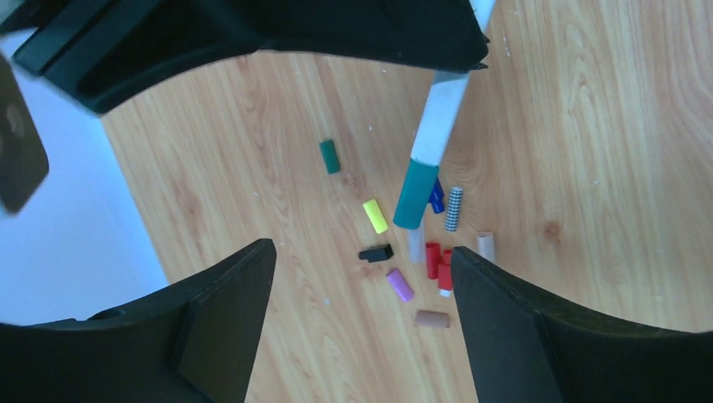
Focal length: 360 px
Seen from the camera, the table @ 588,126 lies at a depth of 9 inches.
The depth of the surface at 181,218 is 20 inches.
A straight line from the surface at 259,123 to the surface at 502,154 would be 10 inches long.
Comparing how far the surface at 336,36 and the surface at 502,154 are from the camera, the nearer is the surface at 336,36.
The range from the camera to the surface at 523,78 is 9 inches.
